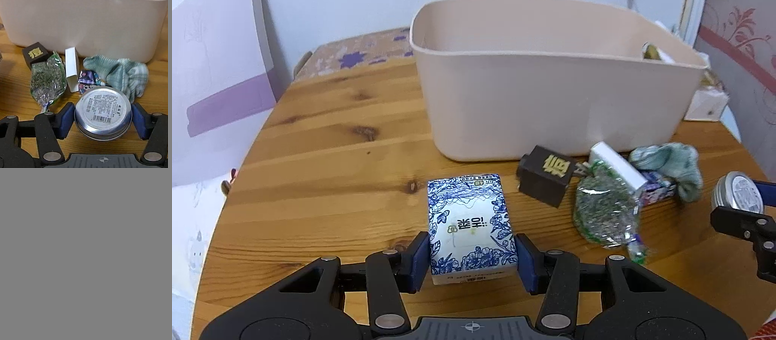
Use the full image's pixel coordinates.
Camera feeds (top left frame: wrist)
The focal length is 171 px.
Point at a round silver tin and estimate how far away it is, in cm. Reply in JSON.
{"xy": [103, 112], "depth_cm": 12.8}
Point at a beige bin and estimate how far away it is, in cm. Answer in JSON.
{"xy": [82, 25], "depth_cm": 22.0}
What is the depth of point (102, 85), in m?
0.212
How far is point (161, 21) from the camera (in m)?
0.208
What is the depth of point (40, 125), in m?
0.082
